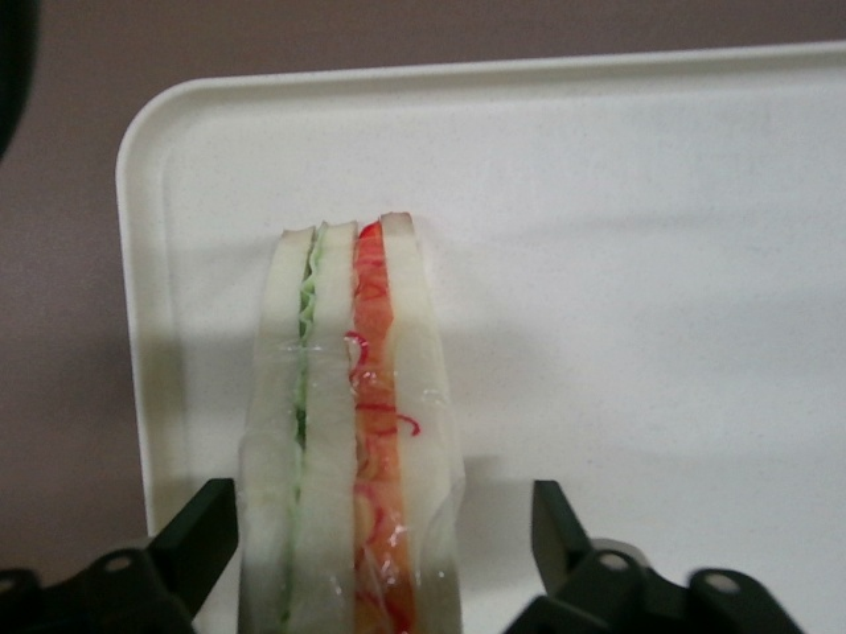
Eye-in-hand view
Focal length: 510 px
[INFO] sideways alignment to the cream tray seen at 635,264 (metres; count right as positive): +0.090
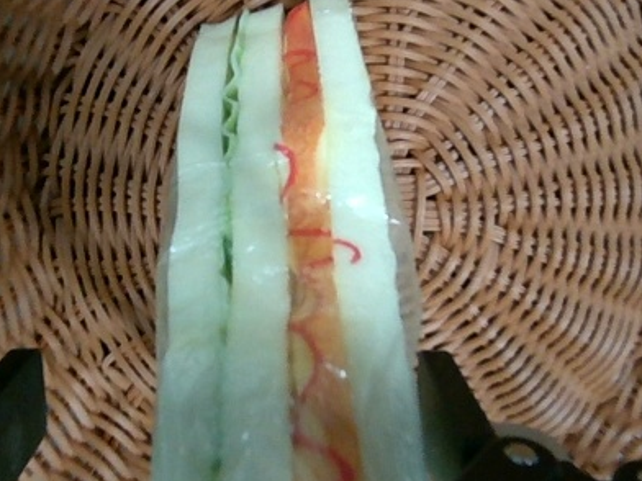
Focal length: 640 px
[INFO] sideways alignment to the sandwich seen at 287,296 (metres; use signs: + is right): +0.013
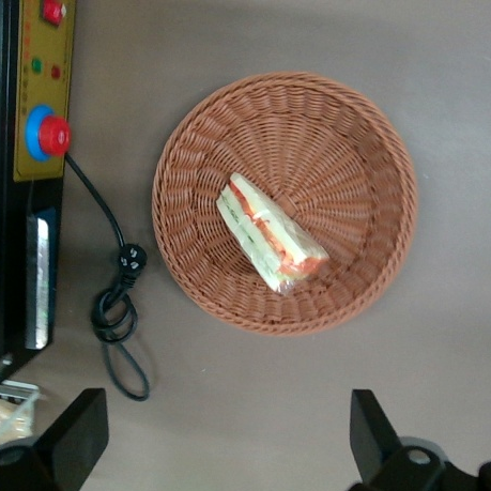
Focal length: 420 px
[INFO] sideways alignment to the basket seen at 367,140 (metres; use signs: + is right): +0.129
